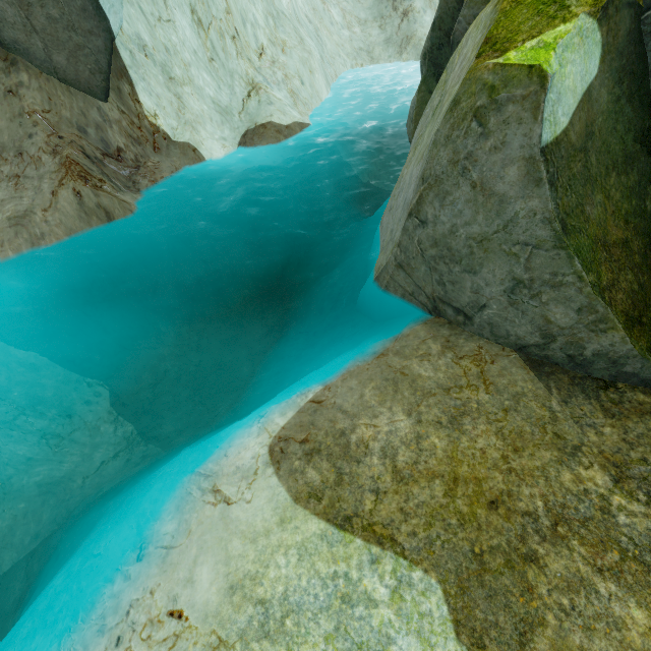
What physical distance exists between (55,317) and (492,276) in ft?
48.0

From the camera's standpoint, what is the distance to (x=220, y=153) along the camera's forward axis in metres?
16.6

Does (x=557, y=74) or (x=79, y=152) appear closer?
(x=557, y=74)

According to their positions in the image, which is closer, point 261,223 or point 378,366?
point 378,366

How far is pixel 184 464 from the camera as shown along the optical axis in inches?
266

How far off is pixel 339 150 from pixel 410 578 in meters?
22.1

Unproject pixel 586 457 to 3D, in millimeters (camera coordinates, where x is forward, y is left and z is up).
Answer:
(5609, -4496, -2270)

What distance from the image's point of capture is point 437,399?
21.3 feet

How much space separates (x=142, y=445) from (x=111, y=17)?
55.8 ft

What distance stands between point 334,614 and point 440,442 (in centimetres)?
307

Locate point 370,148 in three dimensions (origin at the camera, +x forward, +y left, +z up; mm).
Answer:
(26375, -3668, 14383)

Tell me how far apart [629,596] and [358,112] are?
31865 millimetres

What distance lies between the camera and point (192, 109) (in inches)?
634

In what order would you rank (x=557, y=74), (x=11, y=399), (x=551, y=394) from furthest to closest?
(x=11, y=399) → (x=551, y=394) → (x=557, y=74)

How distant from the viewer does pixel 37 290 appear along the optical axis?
12.0 m

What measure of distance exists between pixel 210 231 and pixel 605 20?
1436 centimetres

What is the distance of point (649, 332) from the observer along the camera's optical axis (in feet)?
19.9

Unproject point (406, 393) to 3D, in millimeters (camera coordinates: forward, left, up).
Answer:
(6645, -1651, -1381)

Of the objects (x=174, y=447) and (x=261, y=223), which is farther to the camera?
(x=261, y=223)

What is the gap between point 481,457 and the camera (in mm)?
5711

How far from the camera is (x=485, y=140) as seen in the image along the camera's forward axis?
18.0ft

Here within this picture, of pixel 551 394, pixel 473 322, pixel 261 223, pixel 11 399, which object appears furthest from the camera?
pixel 261 223

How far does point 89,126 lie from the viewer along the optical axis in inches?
525
